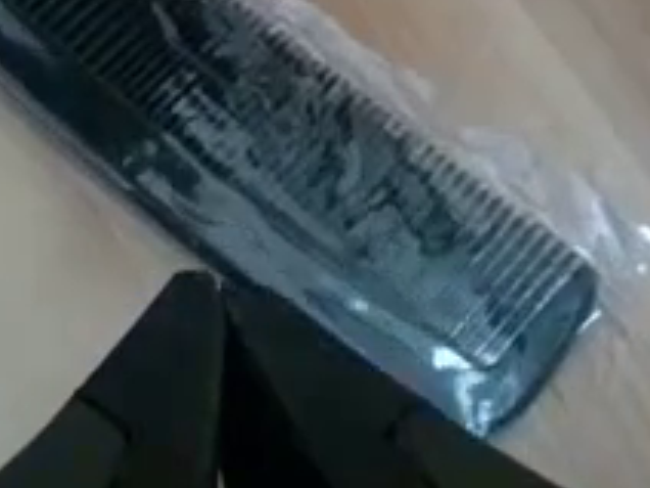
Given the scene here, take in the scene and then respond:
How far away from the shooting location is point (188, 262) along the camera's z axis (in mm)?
121

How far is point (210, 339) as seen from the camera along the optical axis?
0.288 feet

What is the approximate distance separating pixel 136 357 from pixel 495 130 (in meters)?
0.061

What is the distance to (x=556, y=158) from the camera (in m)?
0.125

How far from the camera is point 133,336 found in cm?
8.7

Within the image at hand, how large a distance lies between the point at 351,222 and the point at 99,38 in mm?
41

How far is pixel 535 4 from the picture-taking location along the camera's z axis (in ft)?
0.429

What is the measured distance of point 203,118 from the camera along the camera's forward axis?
126 mm

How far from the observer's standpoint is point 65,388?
11.7cm

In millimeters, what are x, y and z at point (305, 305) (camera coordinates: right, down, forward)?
(-3, 7, 120)

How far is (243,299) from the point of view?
9.9 centimetres

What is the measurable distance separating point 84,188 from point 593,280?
6.1cm

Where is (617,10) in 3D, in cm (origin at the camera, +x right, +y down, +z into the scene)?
(3.5, -2.9, 13.1)

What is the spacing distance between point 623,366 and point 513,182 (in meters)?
0.023

